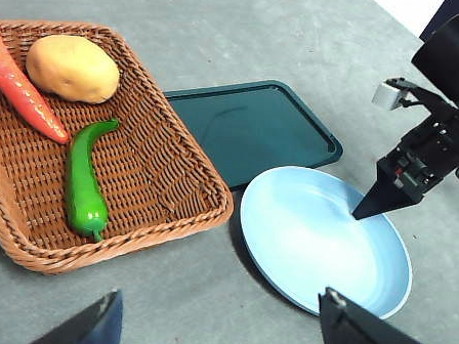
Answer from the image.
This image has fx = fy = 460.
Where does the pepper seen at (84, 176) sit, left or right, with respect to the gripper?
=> Left.
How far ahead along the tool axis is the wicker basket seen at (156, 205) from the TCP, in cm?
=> 31.3cm.
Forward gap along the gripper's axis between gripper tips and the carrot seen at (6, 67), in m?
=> 0.332m.
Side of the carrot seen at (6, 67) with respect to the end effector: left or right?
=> Left.
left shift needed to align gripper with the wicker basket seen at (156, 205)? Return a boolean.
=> True
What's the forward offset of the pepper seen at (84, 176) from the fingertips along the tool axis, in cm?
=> 27.5cm.
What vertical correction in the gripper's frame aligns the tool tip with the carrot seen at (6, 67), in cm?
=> Up by 4.5cm.
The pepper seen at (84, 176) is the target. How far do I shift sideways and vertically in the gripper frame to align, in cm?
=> Left by 12.0cm, down by 4.2cm.
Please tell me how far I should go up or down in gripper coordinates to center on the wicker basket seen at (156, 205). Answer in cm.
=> Down by 8.3cm.
